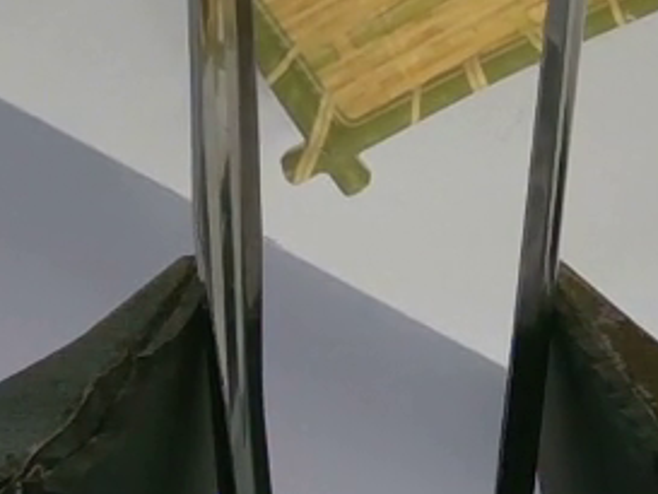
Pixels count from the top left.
<question>Tell me the distance between pixel (44, 432) and pixel (15, 63). Give it in inches. Leave out the unit.</question>
<answer>9.2</answer>
<question>Which sits closer to the camera, pixel (15, 63) or pixel (44, 432), in this frame?</question>
<answer>pixel (44, 432)</answer>
<question>What is the range offset of pixel (386, 172) behind pixel (512, 34), in inches? Leave out the unit.</question>
<answer>2.4</answer>
<question>How much distance separates the camera from pixel (307, 362), in inches? Leave out the unit.</question>
<answer>15.6</answer>
<question>How far into the scene is pixel (398, 324), counting from the camera, in inches? Leave out the unit.</question>
<answer>16.1</answer>
<question>Guess how far pixel (418, 304) is from the lens. Give it in inches. Leave out the unit.</question>
<answer>14.4</answer>
